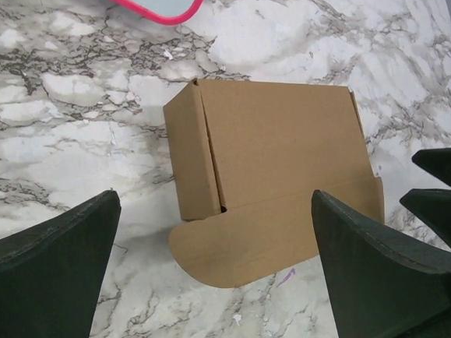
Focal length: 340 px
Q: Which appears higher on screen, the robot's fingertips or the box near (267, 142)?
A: In the image, the box near (267, 142) appears higher than the robot's fingertips.
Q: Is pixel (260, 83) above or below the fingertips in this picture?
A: In the picture, pixel (260, 83) is above the fingertips.
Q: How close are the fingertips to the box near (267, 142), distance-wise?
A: Close to 11.3 centimeters.
